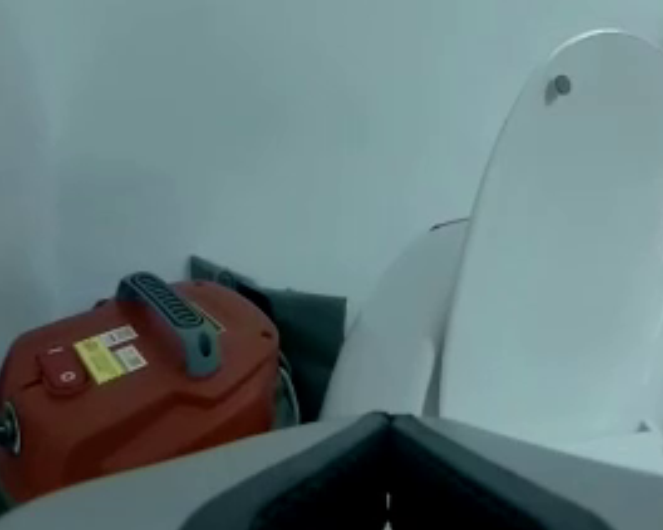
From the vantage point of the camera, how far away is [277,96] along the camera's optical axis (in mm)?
427

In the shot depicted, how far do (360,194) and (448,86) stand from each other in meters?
0.19

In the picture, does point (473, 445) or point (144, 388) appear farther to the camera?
point (144, 388)

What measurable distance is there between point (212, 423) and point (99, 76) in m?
0.42

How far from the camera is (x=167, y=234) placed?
447 mm

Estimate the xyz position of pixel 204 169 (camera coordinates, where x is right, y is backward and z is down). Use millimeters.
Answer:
(-152, -437, -111)

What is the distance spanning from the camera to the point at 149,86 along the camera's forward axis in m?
0.41

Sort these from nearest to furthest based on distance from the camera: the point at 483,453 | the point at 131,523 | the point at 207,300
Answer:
the point at 131,523, the point at 483,453, the point at 207,300

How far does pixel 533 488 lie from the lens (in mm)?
63

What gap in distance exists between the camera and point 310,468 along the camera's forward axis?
79mm

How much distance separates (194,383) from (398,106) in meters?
0.38

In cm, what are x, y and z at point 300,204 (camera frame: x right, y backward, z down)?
(-3.9, -45.5, -7.2)

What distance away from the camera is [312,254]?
0.47 metres

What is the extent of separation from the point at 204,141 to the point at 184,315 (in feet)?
0.80

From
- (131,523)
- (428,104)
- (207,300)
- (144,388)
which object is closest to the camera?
(131,523)

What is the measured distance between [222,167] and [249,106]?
0.258ft

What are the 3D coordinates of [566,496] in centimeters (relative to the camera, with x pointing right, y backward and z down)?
(4.3, -5.9, 4.6)

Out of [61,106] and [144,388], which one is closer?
[144,388]

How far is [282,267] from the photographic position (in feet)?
1.53

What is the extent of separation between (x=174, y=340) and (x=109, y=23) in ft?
1.31

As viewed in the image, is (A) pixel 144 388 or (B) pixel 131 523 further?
(A) pixel 144 388

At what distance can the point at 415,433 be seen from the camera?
93 mm

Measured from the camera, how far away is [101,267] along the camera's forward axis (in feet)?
1.47
